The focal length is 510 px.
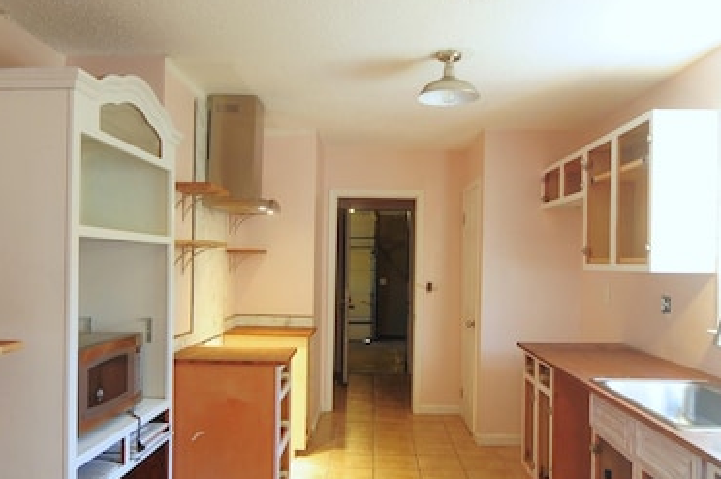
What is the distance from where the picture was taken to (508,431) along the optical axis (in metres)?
3.94

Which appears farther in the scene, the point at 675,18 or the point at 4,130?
the point at 675,18

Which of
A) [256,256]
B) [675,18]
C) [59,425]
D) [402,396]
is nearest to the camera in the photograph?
[59,425]

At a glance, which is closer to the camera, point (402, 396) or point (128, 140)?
point (128, 140)

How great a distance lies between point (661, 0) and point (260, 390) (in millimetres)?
2476

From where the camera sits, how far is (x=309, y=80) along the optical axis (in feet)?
9.97

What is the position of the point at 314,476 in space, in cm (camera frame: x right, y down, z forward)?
(-30, 158, 334)

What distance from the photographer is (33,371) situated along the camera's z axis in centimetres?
170

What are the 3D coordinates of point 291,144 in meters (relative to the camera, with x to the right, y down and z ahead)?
(-0.57, -0.78, 4.27)

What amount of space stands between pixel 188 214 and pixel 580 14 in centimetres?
235

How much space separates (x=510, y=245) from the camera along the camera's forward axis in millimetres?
4003

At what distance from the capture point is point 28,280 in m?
1.72

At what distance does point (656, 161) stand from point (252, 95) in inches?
92.0

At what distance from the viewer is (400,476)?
11.0 feet

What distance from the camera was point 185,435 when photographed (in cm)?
259

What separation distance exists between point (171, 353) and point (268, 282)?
5.65ft

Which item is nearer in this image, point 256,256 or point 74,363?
point 74,363

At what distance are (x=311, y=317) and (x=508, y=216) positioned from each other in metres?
1.76

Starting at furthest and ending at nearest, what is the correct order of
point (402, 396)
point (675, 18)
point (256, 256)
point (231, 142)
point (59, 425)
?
point (402, 396), point (256, 256), point (231, 142), point (675, 18), point (59, 425)

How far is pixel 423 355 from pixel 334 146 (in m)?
2.10

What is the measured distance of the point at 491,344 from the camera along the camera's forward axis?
3.96m

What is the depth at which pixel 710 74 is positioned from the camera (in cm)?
257

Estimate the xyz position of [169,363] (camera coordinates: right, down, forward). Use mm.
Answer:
(-947, 619, 2494)
